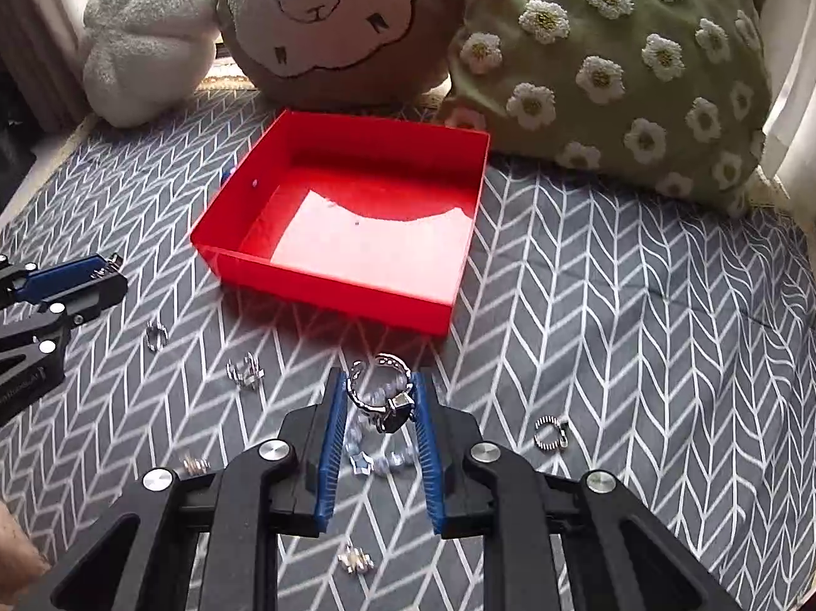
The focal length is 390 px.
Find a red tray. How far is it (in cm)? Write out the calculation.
Pixel: (347, 213)
Opposite edges: (229, 178), (471, 237)
Apparent size = sqrt((471 - 229)^2 + (237 - 178)^2) = 249 px
Actual size: about 21.4 cm
Distance = focal length * actual size / apparent size = 390 * 21.4 / 249 = 33.5 cm
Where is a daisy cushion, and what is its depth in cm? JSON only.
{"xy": [605, 46], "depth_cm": 25.9}
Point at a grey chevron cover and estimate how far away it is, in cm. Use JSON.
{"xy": [664, 326], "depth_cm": 25.4}
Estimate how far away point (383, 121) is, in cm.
34.0
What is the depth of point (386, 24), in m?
0.35
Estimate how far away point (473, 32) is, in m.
0.32
